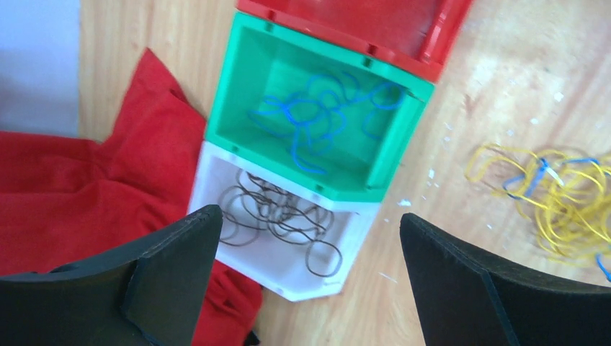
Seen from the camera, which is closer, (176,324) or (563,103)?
(176,324)

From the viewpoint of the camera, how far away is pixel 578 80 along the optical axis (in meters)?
0.264

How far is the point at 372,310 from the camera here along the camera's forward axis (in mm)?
380

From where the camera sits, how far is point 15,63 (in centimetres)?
36.8

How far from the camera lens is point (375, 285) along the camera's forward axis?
0.371 metres

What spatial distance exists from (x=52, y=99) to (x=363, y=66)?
0.431 metres

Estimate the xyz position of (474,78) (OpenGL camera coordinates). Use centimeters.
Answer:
(15.2, 9.1, -28.8)

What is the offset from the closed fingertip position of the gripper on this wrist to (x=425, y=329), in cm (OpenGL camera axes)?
(4.3, -3.8, 3.6)

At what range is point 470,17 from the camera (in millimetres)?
278

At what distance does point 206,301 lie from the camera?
1.184ft

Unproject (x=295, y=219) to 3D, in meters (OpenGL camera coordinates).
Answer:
(-0.019, -0.052, -0.374)

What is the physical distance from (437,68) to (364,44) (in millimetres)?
72

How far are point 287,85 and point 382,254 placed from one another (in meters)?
0.220

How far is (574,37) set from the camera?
0.258 m

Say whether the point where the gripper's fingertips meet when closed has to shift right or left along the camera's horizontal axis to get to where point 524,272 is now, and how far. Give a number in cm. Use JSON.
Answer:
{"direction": "right", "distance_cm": 5.6}

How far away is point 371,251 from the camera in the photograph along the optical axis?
362mm

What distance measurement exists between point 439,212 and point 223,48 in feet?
0.996

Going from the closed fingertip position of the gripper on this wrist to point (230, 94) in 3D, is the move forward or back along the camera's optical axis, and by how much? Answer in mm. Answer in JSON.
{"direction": "forward", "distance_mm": 144}

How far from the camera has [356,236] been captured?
1.056 feet

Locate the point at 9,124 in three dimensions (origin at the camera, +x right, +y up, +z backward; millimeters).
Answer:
(-372, 64, -379)

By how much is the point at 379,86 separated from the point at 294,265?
213mm

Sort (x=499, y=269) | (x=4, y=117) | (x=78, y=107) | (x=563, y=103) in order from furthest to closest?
(x=78, y=107), (x=4, y=117), (x=563, y=103), (x=499, y=269)

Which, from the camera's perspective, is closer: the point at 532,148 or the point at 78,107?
the point at 532,148

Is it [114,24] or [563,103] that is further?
[114,24]

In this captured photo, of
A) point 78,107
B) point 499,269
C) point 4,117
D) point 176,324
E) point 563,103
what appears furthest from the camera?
point 78,107

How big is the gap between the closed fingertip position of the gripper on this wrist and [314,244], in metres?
0.228

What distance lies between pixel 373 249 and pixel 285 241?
104 mm
